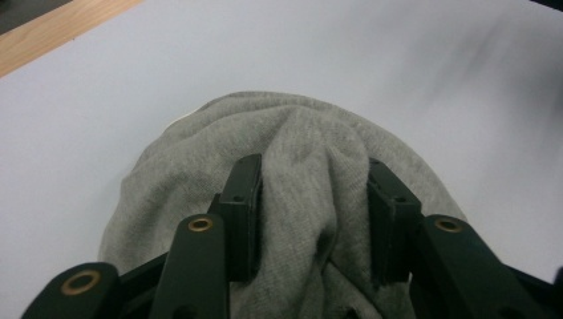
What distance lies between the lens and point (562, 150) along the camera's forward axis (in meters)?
0.249

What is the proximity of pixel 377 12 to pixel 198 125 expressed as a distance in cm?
28.1

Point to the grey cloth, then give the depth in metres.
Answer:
(292,165), 0.099 metres

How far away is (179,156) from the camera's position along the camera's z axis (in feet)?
0.440

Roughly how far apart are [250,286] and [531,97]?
33.6 cm

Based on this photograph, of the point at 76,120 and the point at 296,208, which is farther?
the point at 76,120

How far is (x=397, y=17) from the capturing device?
333mm

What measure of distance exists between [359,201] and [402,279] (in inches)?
0.99

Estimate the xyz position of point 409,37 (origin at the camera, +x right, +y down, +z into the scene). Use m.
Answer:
(0.141, -0.135, 0.316)

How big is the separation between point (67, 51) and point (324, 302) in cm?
33.9

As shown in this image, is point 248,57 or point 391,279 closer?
point 391,279

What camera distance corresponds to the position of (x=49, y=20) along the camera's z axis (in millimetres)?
338

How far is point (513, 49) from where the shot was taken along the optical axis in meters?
0.312

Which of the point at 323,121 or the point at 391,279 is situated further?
the point at 323,121

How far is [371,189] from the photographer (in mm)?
89

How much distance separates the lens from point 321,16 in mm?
329

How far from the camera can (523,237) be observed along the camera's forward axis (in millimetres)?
211

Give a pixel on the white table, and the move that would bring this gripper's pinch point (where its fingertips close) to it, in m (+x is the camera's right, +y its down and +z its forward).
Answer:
[464, 80], offset (0.174, -0.087, 0.174)

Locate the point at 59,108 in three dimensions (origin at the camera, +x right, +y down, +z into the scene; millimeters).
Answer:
(-197, -46, 253)
